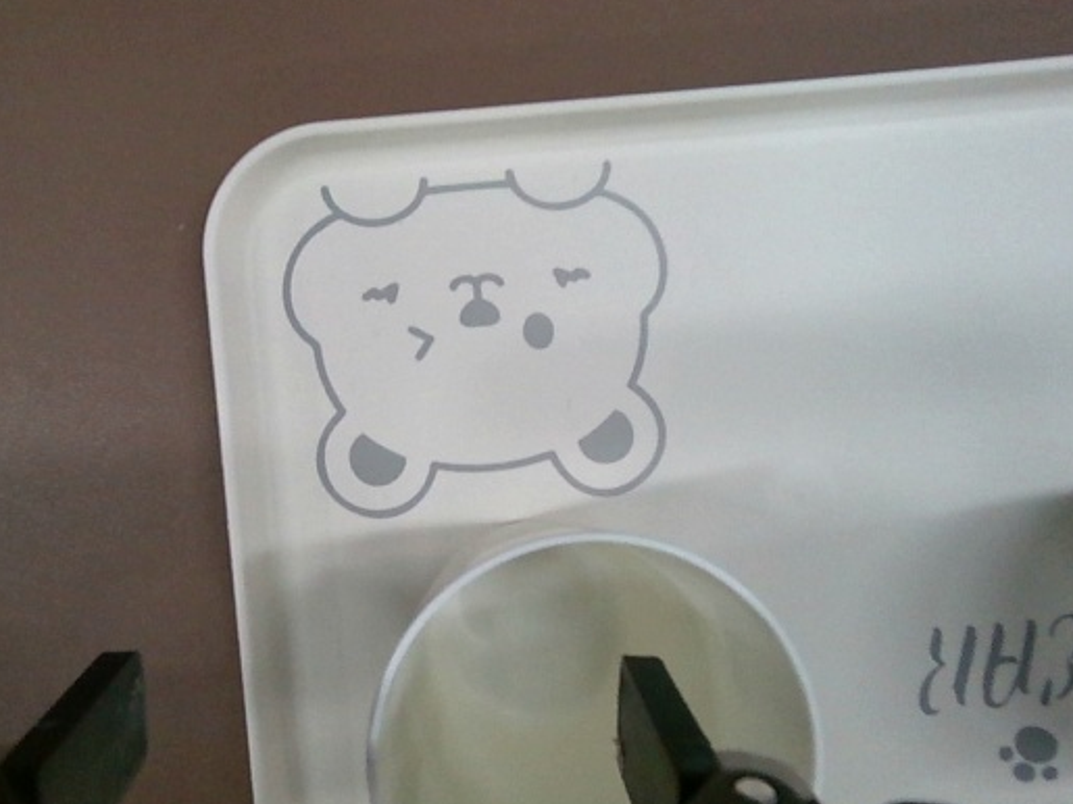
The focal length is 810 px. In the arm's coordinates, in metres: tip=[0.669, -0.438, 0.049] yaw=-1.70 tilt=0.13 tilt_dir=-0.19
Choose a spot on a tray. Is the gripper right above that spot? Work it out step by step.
Tray: at (765, 332)
Where the gripper would land: (384, 677)
Error right in the image ≈ 0.104 m
Error up in the image ≈ 0.079 m
Image right, in the arm's axes = (cos(yaw), sin(yaw)) = (cos(-1.70), sin(-1.70)) = (-0.129, -0.992)
Image up, in the arm's axes = (-sin(yaw), cos(yaw)) = (0.992, -0.129)
Move = error right × image right + error up × image up = 0.104 × (-0.129, -0.992) + 0.079 × (0.992, -0.129) = (0.065, -0.113) m
New position = tip + move = (0.669, -0.438) + (0.065, -0.113) = (0.734, -0.551) m
Length of the move = √(0.065² + (-0.113)²) = 0.130 m
Lined up (within 0.02 m)? 0.130 ≥ 0.02, so no
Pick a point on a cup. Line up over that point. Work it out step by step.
Cup: at (496, 790)
Where the gripper would land: (384, 677)
Error right in the image ≈ 0.027 m
Error up in the image ≈ -0.038 m
Image right, in the arm's axes = (cos(yaw), sin(yaw)) = (cos(-1.70), sin(-1.70)) = (-0.129, -0.992)
Image up, in the arm's axes = (-sin(yaw), cos(yaw)) = (0.992, -0.129)
Move = error right × image right + error up × image up = 0.027 × (-0.129, -0.992) + (-0.038) × (0.992, -0.129) = (-0.041, -0.022) m
New position = tip + move = (0.669, -0.438) + (-0.041, -0.022) = (0.628, -0.460) m
Length of the move = √((-0.041)² + (-0.022)²) = 0.047 m
Lined up before moving (within 0.02 m)? 0.047 ≥ 0.02, so no
